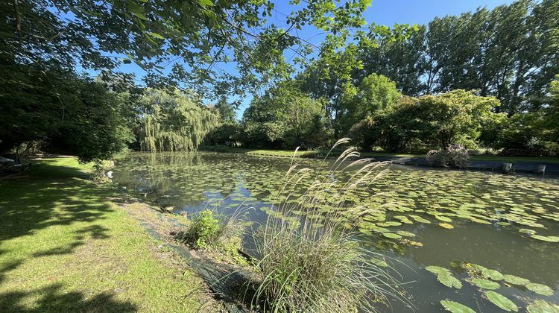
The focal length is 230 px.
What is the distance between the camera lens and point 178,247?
3268mm

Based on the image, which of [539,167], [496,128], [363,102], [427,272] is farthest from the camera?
[363,102]

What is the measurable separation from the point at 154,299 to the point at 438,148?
23.4 meters

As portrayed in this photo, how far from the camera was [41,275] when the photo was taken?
2.29m

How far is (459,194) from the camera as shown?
23.4 ft

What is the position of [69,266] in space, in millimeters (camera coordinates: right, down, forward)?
(-2319, 1215, 2492)

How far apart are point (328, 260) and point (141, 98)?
4145 millimetres

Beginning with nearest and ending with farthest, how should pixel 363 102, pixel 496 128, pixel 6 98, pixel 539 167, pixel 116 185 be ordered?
pixel 6 98 → pixel 116 185 → pixel 539 167 → pixel 496 128 → pixel 363 102

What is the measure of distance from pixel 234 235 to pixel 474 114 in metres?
21.4

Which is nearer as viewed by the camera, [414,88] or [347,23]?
[347,23]

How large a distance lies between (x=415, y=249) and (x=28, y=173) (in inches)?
471

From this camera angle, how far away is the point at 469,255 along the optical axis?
3.60 metres

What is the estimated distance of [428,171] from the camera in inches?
505

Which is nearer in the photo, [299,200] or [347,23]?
[299,200]

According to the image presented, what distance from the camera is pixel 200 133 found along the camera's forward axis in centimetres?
3105

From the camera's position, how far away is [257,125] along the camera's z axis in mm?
32000

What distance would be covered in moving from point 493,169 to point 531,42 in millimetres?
23576

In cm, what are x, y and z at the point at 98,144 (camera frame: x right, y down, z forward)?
(-613, -42, 764)

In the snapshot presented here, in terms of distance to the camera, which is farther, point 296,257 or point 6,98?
point 6,98

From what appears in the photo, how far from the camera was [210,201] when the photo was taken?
6.65 m

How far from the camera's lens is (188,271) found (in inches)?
104

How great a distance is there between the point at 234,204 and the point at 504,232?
579 centimetres

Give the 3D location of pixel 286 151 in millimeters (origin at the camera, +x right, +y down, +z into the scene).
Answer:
(893, -611, 28422)
